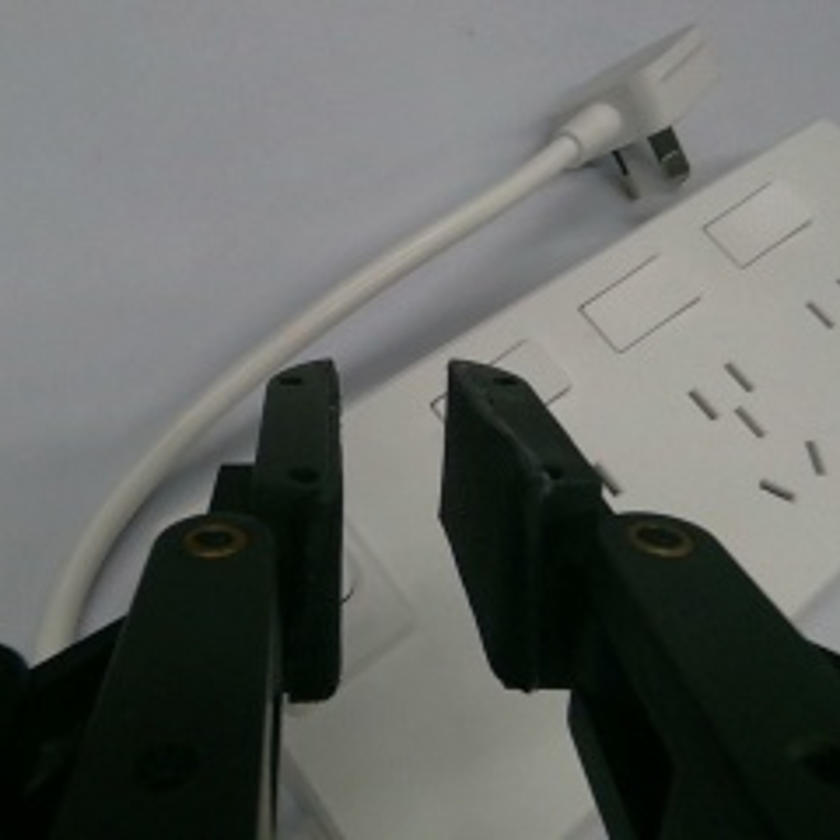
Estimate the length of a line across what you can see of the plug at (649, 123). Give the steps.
Real span ≈ 3.6 cm
Endpoints: (620, 65), (678, 181)
Span in the image = √((678 − 620)² + (181 − 65)²) = 130 px
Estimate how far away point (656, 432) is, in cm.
15.9
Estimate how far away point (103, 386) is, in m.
0.175
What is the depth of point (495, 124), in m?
0.221
